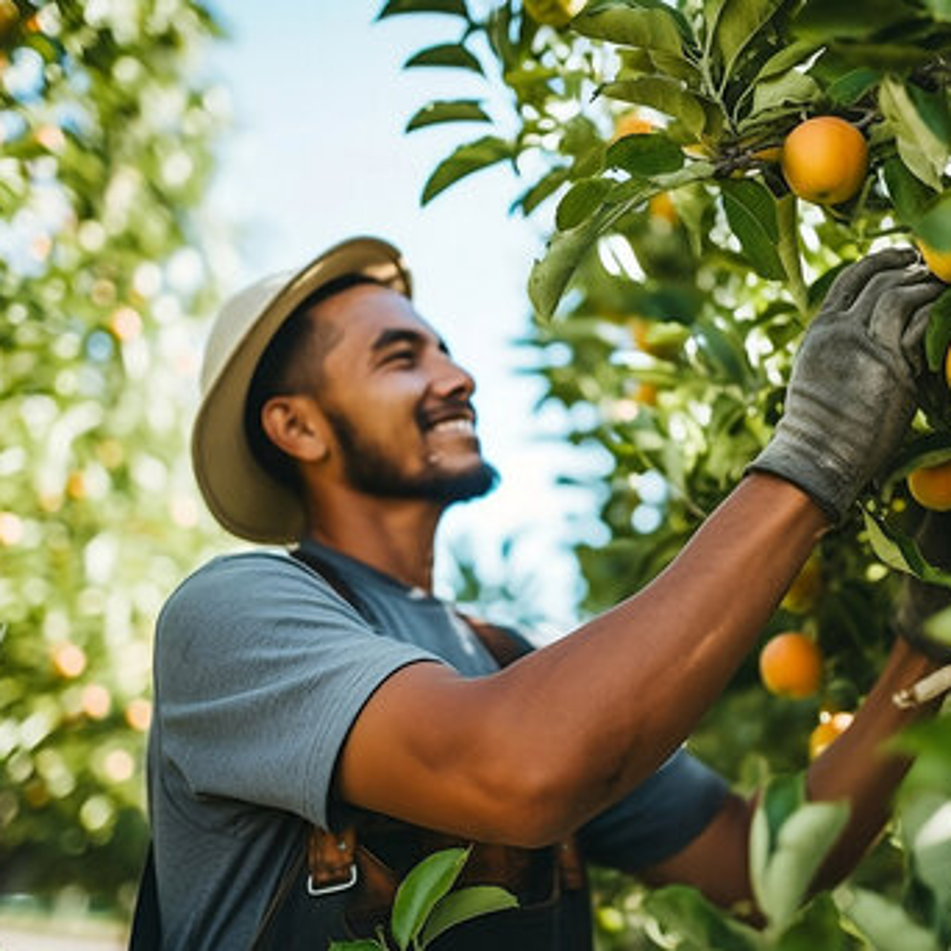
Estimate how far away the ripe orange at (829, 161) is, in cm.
105.7
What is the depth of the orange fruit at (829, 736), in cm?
172.6
